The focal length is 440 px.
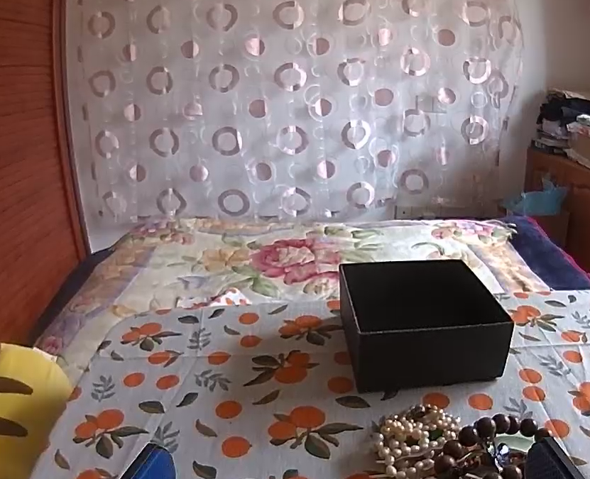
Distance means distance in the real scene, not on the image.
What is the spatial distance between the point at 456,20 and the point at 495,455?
223.9 centimetres

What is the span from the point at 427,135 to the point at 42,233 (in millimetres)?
1810

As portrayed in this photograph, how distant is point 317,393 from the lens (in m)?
0.33

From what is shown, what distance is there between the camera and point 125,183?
219.2 centimetres

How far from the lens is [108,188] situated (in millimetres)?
2193

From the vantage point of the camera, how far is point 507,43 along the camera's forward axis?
1.96m

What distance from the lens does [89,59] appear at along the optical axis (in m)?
1.97

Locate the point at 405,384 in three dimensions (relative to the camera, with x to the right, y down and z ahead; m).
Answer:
(0.086, 0.113, 0.321)

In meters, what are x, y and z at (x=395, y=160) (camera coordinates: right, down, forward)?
(0.503, -0.421, 2.199)

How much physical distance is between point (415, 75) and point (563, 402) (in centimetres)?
204.2

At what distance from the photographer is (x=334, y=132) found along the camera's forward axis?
2155 millimetres

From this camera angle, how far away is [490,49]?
197.5 cm

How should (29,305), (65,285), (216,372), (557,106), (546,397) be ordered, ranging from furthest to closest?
(557,106), (65,285), (29,305), (216,372), (546,397)

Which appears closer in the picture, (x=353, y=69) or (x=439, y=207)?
(x=353, y=69)

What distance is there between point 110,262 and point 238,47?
4.246 feet

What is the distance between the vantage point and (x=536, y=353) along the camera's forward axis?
0.35m

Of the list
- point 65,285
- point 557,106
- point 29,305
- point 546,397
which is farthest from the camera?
point 557,106

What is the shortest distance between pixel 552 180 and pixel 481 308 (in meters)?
1.99

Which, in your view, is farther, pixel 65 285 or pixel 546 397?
pixel 65 285

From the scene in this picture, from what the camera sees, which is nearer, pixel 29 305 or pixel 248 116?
pixel 29 305

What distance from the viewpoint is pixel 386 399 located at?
0.32 metres

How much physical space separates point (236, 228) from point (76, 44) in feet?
4.79

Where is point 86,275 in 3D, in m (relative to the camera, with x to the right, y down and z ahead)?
(-0.604, 0.080, 1.160)
